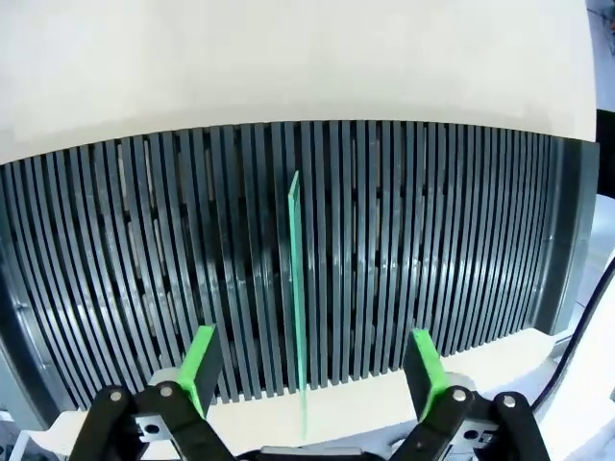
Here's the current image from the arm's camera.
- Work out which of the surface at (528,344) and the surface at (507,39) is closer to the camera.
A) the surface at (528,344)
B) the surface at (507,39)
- B)
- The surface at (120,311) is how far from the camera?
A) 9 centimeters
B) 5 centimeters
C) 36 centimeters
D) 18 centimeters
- D)
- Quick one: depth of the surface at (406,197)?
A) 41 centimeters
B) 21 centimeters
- B)
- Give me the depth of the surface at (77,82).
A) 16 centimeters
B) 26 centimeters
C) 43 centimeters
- A)
